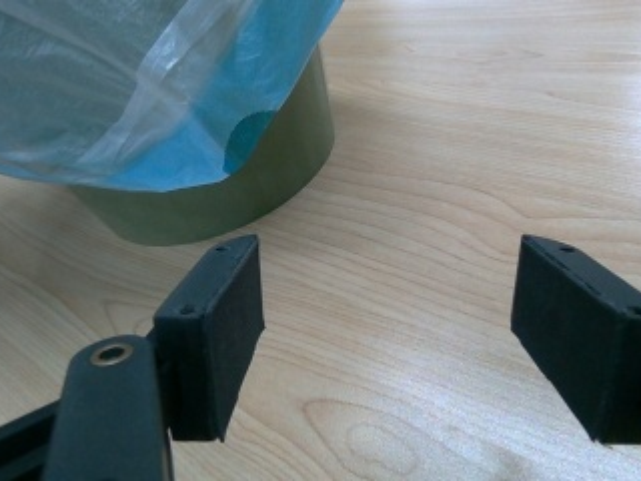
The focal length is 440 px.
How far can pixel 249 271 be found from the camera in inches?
3.75

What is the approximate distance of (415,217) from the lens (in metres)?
0.212

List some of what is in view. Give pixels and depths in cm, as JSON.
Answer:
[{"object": "green bin", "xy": [227, 189], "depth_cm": 22.4}]

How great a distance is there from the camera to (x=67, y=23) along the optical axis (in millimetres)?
165

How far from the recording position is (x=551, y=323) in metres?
0.083

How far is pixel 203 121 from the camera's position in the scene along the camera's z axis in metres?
0.187

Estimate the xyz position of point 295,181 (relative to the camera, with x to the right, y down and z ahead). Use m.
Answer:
(-0.014, -0.033, 0.247)

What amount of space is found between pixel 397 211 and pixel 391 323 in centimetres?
6.6

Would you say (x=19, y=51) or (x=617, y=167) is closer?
(x=19, y=51)

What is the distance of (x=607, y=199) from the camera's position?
187 millimetres

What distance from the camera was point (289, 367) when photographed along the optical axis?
17.3 centimetres

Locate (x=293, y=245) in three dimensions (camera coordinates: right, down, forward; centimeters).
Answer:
(-1.3, 0.3, 22.2)

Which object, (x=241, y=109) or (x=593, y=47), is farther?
(x=593, y=47)

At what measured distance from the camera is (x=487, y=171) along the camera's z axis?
0.221 m

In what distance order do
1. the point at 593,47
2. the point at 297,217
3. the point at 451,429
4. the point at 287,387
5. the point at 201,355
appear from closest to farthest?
the point at 201,355, the point at 451,429, the point at 287,387, the point at 297,217, the point at 593,47

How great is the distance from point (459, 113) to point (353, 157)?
7.3 centimetres

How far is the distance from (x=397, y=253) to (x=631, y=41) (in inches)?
9.12

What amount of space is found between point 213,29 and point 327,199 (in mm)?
102
